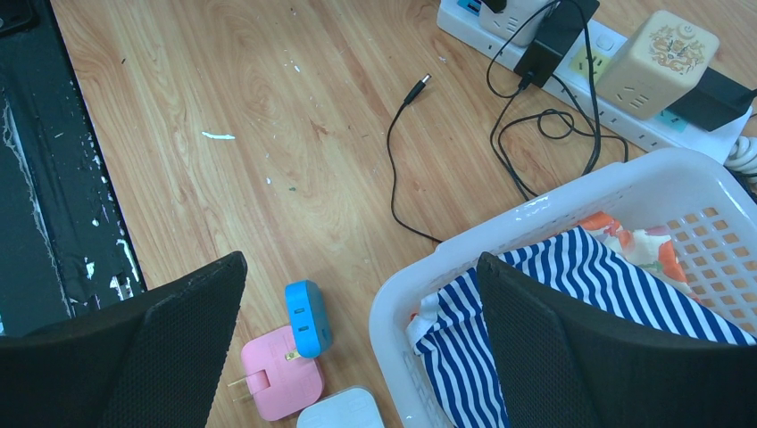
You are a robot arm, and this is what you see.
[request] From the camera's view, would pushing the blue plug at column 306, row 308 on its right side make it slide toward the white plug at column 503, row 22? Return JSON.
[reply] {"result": "no"}
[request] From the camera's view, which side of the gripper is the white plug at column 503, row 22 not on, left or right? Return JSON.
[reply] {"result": "left"}
